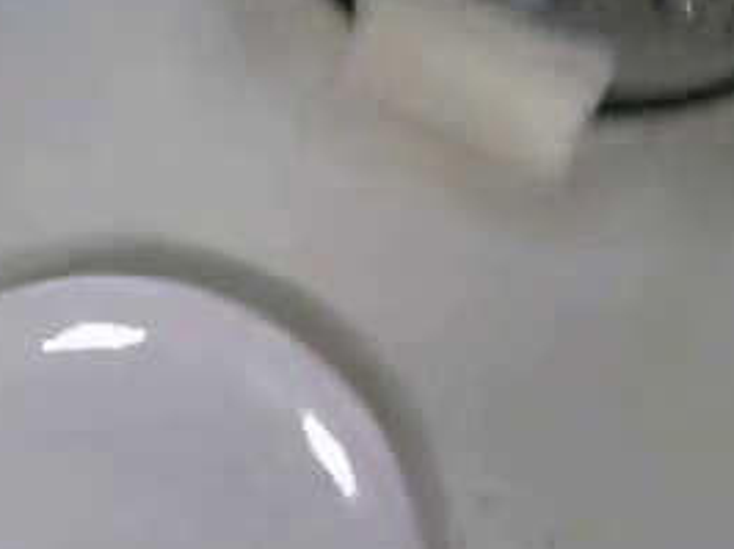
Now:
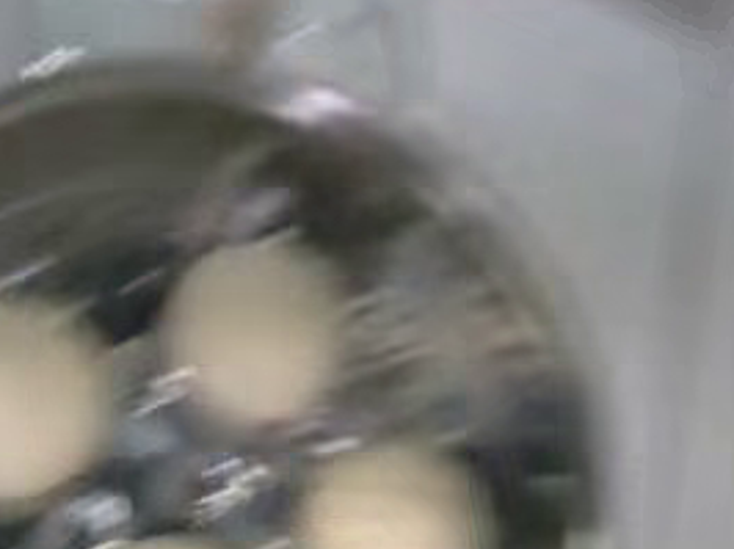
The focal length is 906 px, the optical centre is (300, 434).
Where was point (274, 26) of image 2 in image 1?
out of view
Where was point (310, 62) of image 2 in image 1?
out of view
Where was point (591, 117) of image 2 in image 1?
out of view
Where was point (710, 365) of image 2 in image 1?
out of view
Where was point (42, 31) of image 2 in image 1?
out of view
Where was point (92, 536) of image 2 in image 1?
out of view
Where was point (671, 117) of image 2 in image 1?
out of view
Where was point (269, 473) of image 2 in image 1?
out of view
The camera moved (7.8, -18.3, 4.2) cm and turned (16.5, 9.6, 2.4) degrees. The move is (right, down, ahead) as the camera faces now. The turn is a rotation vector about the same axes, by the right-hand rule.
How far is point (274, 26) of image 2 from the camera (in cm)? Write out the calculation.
In image 1: out of view, so can't triangulate
Depth ≈ 61.9 cm
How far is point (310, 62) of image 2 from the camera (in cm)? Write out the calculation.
In image 1: out of view, so can't triangulate
Depth ≈ 62.0 cm
